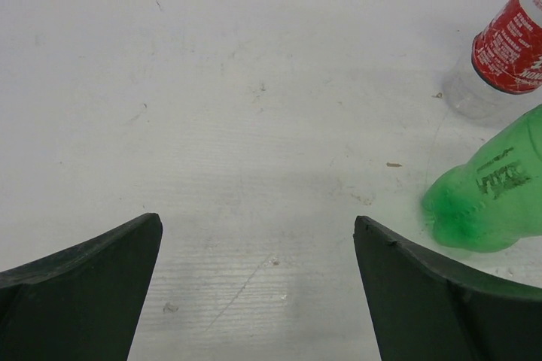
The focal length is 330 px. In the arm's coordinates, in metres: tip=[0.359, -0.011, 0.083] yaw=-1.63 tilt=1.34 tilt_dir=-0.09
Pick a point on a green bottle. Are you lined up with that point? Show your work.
Green bottle: pixel (512, 195)
Going straight down, the gripper lands at: (246, 258)
Gap right in the picture: about 0.129 m
Gap up in the picture: about 0.018 m
Picture right, in the arm's axes = (cos(yaw), sin(yaw)) = (cos(-1.63), sin(-1.63)) = (-0.059, -0.998)
Picture up, in the arm's axes = (-sin(yaw), cos(yaw)) = (0.998, -0.059)
Move = gap right * picture right + gap up * picture up = 0.129 * (-0.059, -0.998) + 0.018 * (0.998, -0.059) = (0.010, -0.130) m
New position = tip + move = (0.359, -0.011) + (0.010, -0.130) = (0.369, -0.141) m
Length of the move = sqrt(0.010^2 + (-0.130)^2) = 0.130 m
Lined up (within 0.02 m)? 0.130 >= 0.02, so no
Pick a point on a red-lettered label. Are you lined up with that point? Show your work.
Red-lettered label: pixel (521, 54)
Going straight down, the gripper lands at: (246, 258)
Gap right in the picture: about 0.179 m
Gap up in the picture: about 0.129 m
Picture right, in the arm's axes = (cos(yaw), sin(yaw)) = (cos(-1.63), sin(-1.63)) = (-0.059, -0.998)
Picture up, in the arm's axes = (-sin(yaw), cos(yaw)) = (0.998, -0.059)
Move = gap right * picture right + gap up * picture up = 0.179 * (-0.059, -0.998) + 0.129 * (0.998, -0.059) = (0.118, -0.186) m
New position = tip + move = (0.359, -0.011) + (0.118, -0.186) = (0.477, -0.197) m
Length of the move = sqrt(0.118^2 + (-0.186)^2) = 0.220 m
Lined up (within 0.02 m)? 0.220 >= 0.02, so no
